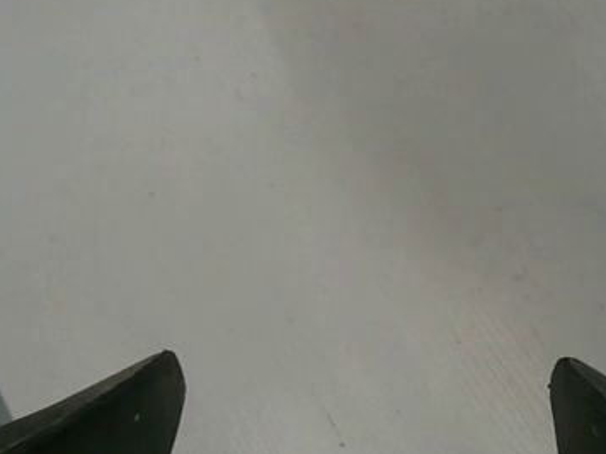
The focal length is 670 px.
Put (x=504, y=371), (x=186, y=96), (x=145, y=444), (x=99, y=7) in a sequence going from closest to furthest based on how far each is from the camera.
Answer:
(x=145, y=444), (x=504, y=371), (x=186, y=96), (x=99, y=7)

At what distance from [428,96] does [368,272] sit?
0.361ft

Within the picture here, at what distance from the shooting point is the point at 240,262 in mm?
390

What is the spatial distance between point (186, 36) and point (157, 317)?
6.91 inches

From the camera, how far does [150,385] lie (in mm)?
132

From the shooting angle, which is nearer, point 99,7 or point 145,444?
point 145,444

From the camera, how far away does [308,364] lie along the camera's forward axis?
1.198 feet

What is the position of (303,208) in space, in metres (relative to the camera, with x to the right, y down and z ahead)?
(0.001, -0.010, 0.391)

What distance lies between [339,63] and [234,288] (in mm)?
148

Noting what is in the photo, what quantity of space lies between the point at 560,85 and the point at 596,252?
0.100 meters

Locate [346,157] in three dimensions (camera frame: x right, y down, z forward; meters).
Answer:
(0.026, -0.040, 0.393)

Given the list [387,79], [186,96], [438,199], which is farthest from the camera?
[186,96]

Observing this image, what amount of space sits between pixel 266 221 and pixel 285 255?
2.3cm

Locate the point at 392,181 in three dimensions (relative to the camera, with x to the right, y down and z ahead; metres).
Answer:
(0.052, -0.026, 0.383)

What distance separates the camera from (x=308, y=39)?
1.376 ft

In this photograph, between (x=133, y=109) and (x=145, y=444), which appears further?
(x=133, y=109)

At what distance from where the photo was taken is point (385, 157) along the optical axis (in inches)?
15.27

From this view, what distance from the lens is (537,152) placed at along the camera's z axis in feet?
1.209

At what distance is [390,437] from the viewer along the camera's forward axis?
0.344m

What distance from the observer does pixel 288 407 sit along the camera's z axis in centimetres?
36.1

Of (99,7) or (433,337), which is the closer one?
(433,337)

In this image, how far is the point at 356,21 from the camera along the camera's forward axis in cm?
41.6

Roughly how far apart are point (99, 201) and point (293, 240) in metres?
0.123
